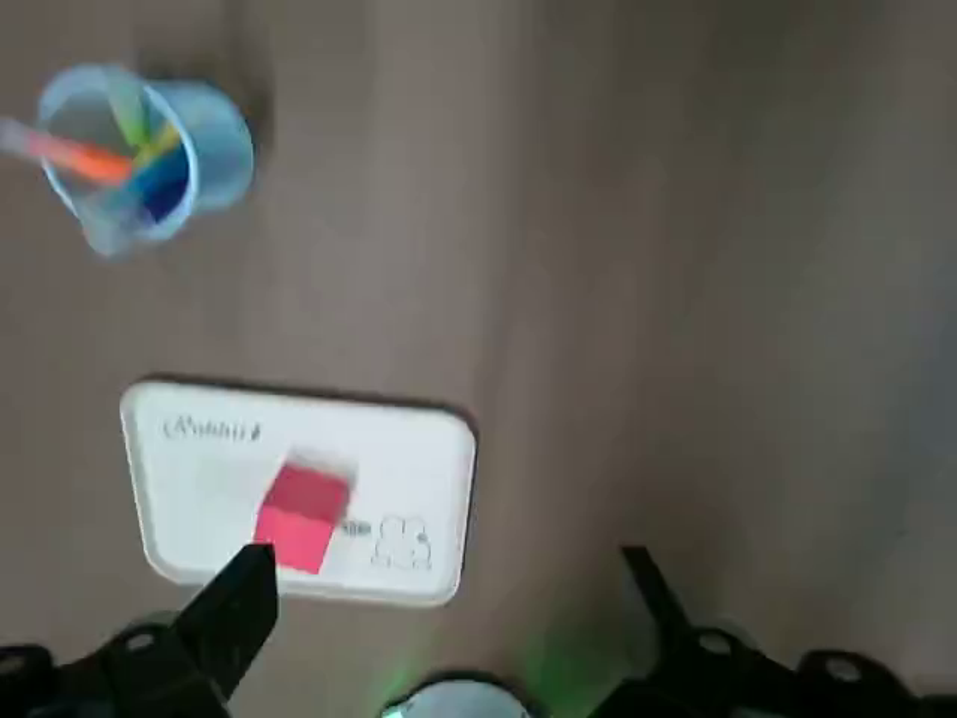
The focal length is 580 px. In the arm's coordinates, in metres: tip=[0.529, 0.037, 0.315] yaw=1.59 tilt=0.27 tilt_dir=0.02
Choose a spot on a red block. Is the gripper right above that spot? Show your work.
Red block: pixel (304, 504)
Spot straight below the gripper: (476, 274)
Gap right in the picture ≈ -0.147 m
Gap up in the picture ≈ -0.183 m
Picture right, in the arm's axes = (cos(yaw), sin(yaw)) = (cos(1.59), sin(1.59)) = (-0.019, 1.000)
Picture up, in the arm's axes = (-sin(yaw), cos(yaw)) = (-1.000, -0.019)
Move = gap right * picture right + gap up * picture up = -0.147 * (-0.019, 1.000) + (-0.183) * (-1.000, -0.019) = (0.186, -0.144) m
Goal = tip + move = (0.529, 0.037) + (0.186, -0.144) = (0.715, -0.107) m
Length of the move = sqrt(0.186^2 + (-0.144)^2) = 0.235 m
Lined up (within 0.02 m)? 0.235 >= 0.02, so no
